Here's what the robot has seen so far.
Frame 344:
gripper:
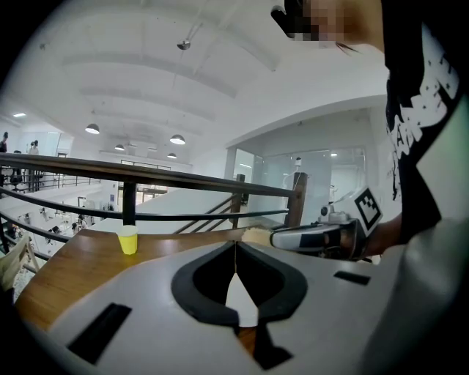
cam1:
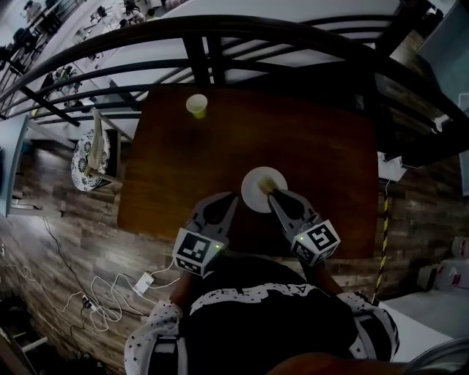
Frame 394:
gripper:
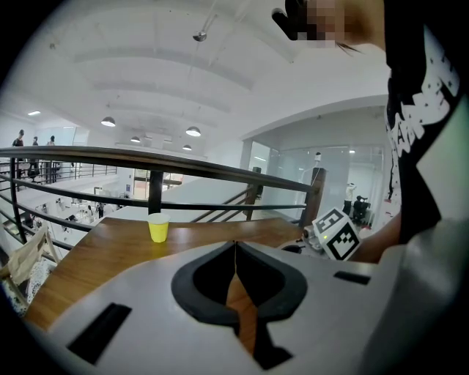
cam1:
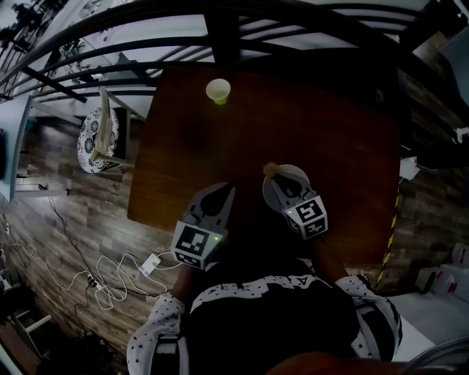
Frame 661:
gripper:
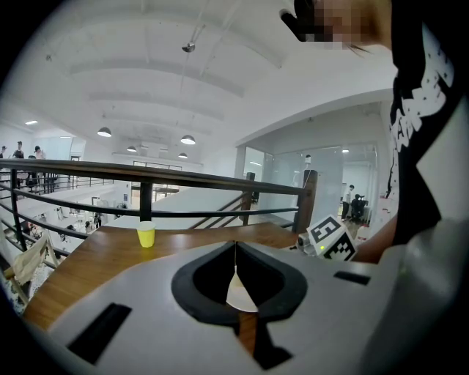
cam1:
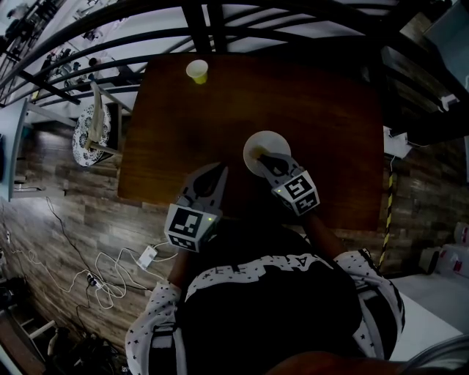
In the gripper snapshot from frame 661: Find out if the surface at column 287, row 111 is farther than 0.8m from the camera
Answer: Yes
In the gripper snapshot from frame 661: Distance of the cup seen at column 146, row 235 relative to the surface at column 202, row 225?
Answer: Looks like 1.93m.
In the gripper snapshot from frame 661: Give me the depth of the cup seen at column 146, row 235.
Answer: Roughly 0.30m from the viewpoint.
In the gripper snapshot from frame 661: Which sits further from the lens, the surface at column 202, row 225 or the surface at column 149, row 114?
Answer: I think the surface at column 149, row 114.
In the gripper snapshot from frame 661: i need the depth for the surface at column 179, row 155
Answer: 5.39m, roughly.
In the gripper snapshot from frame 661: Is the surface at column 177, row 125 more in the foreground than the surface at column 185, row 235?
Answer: No
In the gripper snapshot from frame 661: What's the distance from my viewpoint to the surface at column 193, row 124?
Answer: 4.21m or so.
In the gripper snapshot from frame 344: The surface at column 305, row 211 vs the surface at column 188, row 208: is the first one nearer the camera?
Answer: No
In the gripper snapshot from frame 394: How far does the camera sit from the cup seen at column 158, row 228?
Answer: I'd say 0.28m.
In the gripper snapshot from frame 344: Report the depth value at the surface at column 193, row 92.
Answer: The depth is 2.57m.
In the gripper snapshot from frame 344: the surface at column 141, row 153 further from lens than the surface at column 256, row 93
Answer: Yes
